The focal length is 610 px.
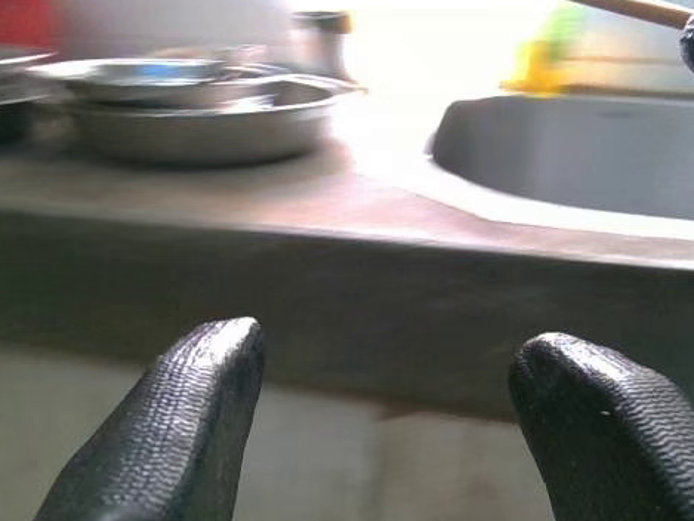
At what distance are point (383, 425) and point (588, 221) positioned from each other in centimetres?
13.5

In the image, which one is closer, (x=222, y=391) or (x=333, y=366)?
(x=222, y=391)

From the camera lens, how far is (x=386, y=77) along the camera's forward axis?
67.2 cm

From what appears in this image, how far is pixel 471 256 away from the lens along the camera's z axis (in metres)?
0.233

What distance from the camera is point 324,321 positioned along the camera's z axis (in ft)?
0.841

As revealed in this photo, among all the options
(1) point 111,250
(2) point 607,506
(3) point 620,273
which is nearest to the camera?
(2) point 607,506

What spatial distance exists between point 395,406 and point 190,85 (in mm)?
187

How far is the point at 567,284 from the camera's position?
9.00 inches

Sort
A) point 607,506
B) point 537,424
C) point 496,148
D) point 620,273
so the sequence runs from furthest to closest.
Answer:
point 496,148 > point 620,273 > point 537,424 > point 607,506

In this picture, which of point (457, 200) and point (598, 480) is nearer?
point (598, 480)

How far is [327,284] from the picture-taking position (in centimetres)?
24.9

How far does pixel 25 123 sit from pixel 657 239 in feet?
1.199

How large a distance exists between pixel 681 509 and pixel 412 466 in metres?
0.257

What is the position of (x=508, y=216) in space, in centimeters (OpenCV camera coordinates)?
(7.1, -1.9, 26.8)

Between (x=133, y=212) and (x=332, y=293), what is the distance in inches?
3.73

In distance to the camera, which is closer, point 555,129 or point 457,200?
point 457,200

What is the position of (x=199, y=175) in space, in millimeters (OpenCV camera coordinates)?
(-78, -45, 321)

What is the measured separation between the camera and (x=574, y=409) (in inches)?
3.22

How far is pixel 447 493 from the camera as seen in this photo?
30.7 cm

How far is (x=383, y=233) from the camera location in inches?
9.77

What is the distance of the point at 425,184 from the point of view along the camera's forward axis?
0.317 m

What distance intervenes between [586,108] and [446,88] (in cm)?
15.5

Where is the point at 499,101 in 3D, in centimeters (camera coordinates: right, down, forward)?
(16.4, -17.1, 65.6)
